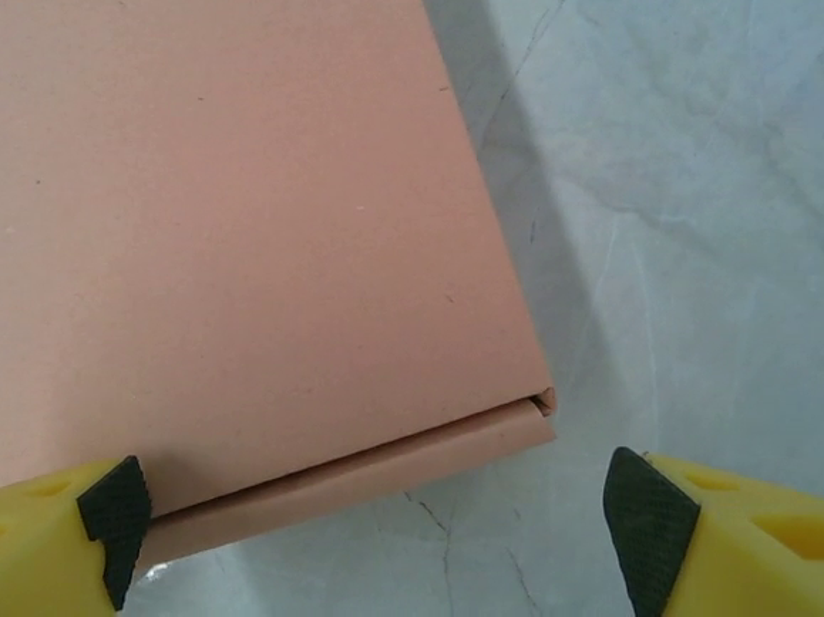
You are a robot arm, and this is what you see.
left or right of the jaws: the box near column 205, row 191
Left
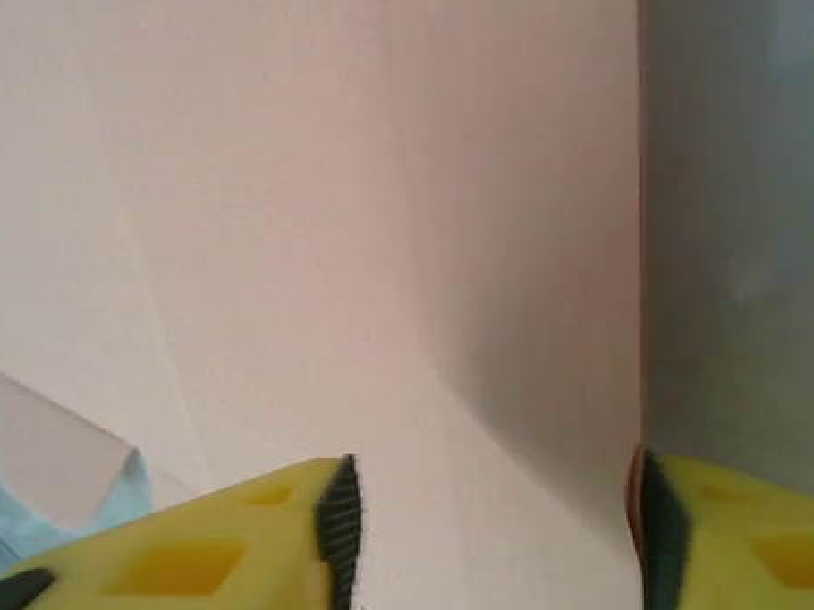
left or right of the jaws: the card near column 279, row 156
Left
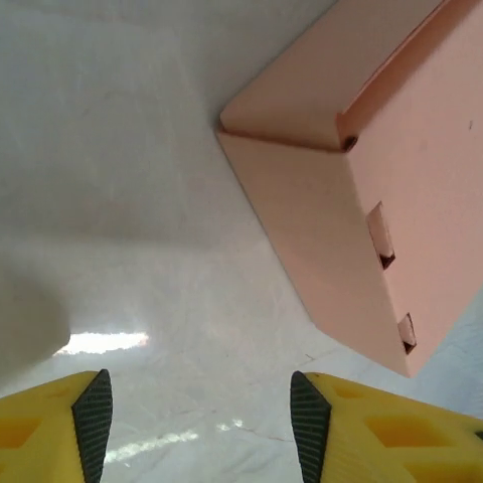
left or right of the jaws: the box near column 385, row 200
Right
